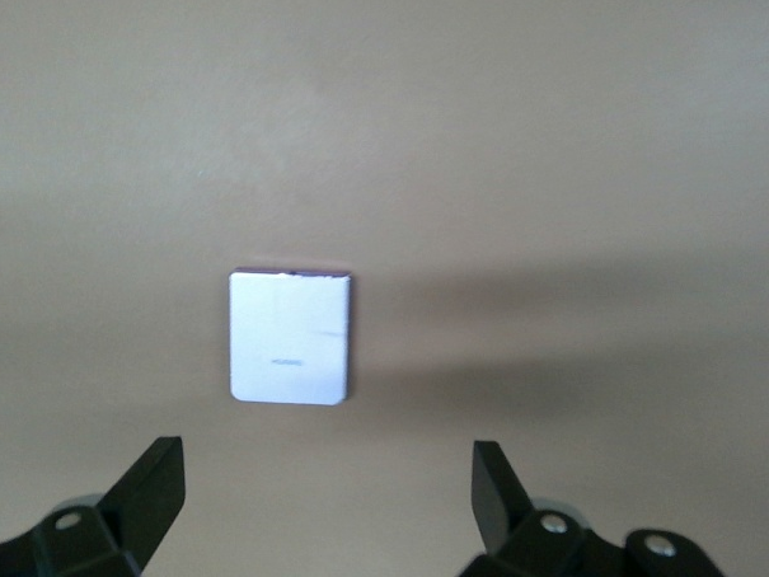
Before approaching the phone, how far must I move horizontally and vertically to be lined up?

Go 3.7 cm left and 0.2 cm up.

Is the phone still farther away than 20 cm along the line the tool tip is pointing?

no

